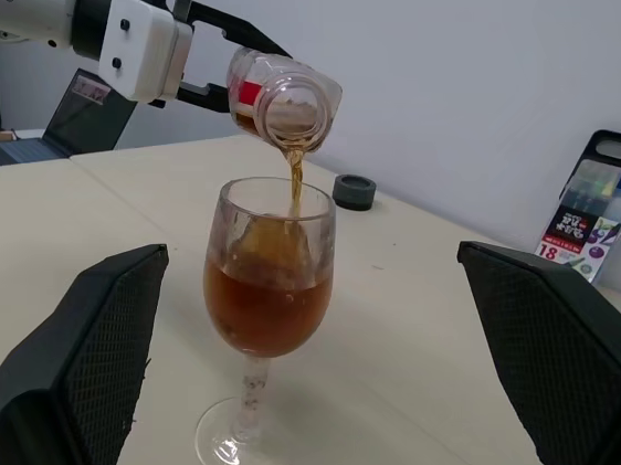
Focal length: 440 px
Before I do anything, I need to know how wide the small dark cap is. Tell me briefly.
Probably around 5.9 cm.
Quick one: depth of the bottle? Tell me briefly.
Maybe 21.0 cm.
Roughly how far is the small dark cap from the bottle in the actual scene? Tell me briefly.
Around 42.5 cm, point to point.
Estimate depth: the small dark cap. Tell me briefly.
Roughly 61.9 cm.
